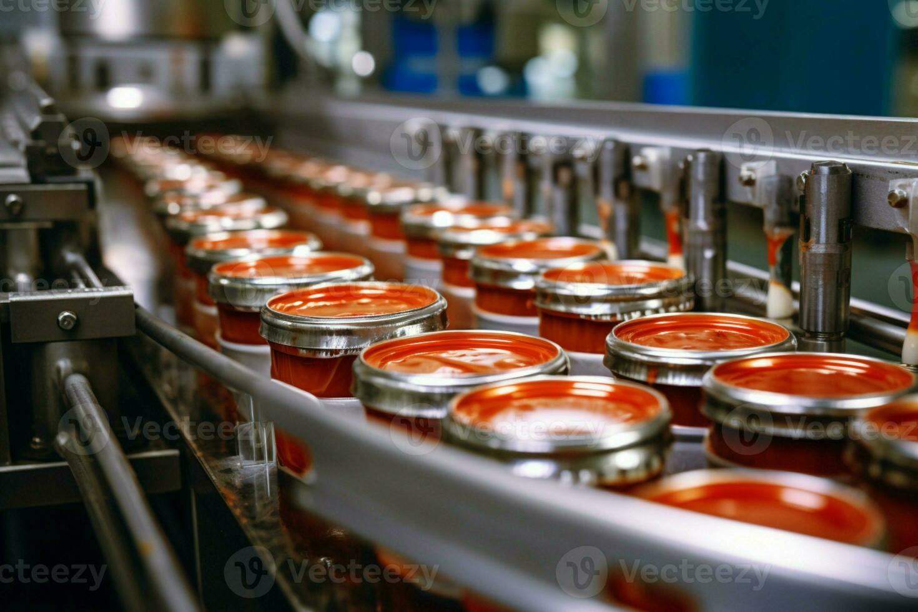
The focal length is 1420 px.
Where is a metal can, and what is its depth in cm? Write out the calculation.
Position in the image: (775, 503)
Edge pixels: (635, 488), (883, 521)
Span in pixels = √((883 - 635)² + (521 - 488)²) = 250 px
True span ≈ 8.1 cm
Distance from the camera = focal length × true span / span in pixels = 1420 × 8.1 / 250 = 46.0 cm
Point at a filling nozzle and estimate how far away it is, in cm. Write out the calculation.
Position in the image: (825, 256)
Edge pixels: (824, 351), (827, 162)
Span in pixels = √((827 - 824)² + (351 - 162)²) = 189 px
True span ≈ 8.2 cm
Distance from the camera = focal length × true span / span in pixels = 1420 × 8.2 / 189 = 61.6 cm
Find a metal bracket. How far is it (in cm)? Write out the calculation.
Position in the image: (70, 315)
Edge pixels: (9, 318), (133, 311)
Span in pixels = √((133 - 9)² + (318 - 311)²) = 124 px
True span ≈ 5.8 cm
Distance from the camera = focal length × true span / span in pixels = 1420 × 5.8 / 124 = 66.4 cm
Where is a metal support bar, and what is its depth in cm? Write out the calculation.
Position in the image: (705, 228)
Edge pixels: (701, 152), (709, 311)
Span in pixels = √((709 - 701)² + (311 - 152)²) = 159 px
True span ≈ 8.0 cm
Distance from the camera = focal length × true span / span in pixels = 1420 × 8.0 / 159 = 71.4 cm
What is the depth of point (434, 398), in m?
0.519
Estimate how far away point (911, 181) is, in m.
0.572
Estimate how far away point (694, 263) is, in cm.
72.1
